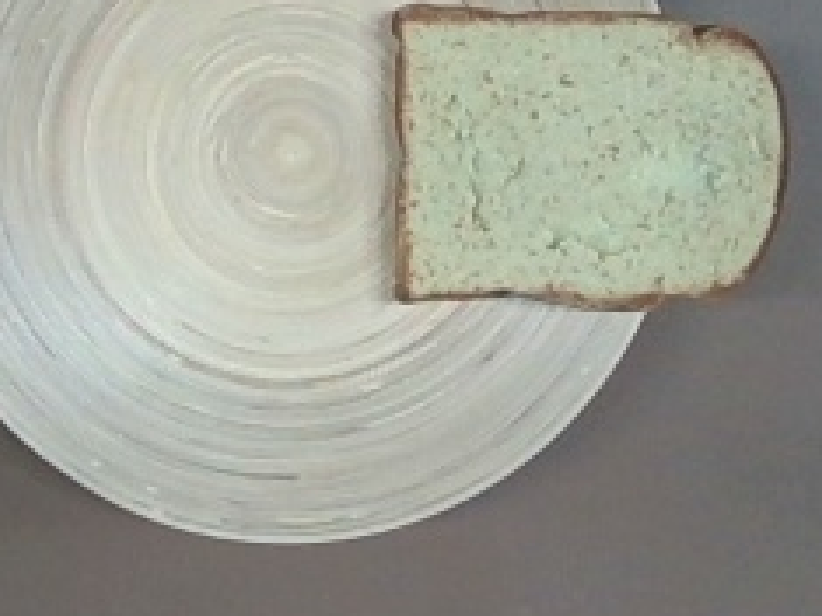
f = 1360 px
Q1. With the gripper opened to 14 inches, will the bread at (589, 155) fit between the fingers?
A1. Yes

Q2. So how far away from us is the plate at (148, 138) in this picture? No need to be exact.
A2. 22 inches

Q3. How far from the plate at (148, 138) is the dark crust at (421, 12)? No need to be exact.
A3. 5 inches

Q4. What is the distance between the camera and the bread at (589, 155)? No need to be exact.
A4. 20 inches

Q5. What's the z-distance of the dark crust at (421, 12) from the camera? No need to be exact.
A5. 21 inches

